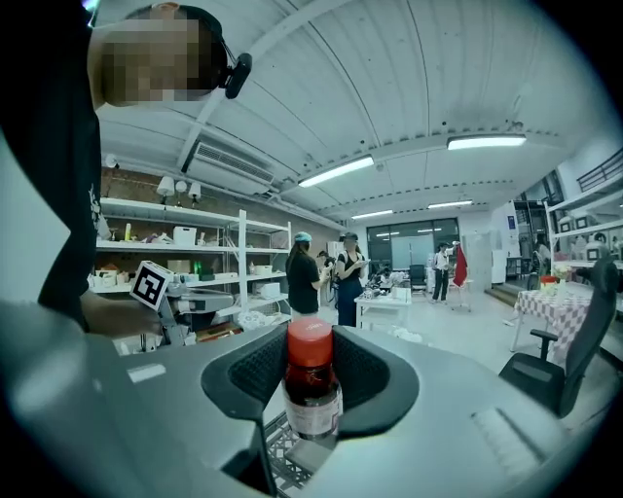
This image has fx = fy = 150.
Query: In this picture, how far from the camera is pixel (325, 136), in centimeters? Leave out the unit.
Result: 169.4
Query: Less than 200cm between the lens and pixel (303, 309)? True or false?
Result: true
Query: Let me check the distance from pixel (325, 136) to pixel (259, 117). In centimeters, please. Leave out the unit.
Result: 88.4
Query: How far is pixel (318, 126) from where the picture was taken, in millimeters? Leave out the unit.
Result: 1525
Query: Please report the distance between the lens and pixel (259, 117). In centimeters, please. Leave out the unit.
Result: 129.5
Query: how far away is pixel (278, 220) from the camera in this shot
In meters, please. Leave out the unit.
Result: 3.449
